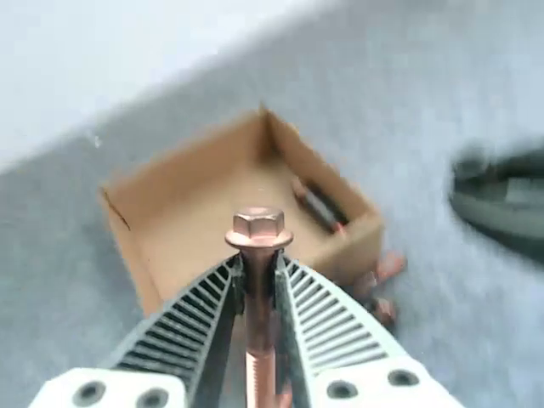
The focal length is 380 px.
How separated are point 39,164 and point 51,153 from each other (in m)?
0.018

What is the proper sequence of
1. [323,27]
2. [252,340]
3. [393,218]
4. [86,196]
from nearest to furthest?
[252,340], [393,218], [86,196], [323,27]

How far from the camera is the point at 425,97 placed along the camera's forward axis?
38.0cm

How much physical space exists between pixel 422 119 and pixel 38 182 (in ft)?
1.272

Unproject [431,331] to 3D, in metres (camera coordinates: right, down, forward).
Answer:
(0.100, 0.081, 0.241)

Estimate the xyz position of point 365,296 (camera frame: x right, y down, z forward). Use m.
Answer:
(0.064, 0.064, 0.264)

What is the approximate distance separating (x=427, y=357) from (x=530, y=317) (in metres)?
0.070

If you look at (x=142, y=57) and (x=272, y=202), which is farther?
(x=142, y=57)

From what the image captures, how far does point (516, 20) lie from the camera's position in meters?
0.429

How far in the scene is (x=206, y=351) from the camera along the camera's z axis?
86mm

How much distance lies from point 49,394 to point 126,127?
0.401 m

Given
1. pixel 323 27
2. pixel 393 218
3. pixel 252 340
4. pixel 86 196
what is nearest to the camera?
pixel 252 340

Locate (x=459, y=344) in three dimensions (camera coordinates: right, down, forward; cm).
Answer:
(11.4, 8.6, 23.4)

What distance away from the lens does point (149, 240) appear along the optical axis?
1.049ft

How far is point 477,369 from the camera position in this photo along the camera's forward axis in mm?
223

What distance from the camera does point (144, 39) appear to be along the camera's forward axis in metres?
0.410

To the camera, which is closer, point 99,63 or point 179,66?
point 99,63

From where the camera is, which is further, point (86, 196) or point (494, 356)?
point (86, 196)

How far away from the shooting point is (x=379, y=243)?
0.258 metres

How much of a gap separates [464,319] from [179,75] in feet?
1.268

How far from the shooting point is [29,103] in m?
0.388

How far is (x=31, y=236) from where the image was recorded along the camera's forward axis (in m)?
0.351

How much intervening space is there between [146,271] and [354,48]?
343 millimetres
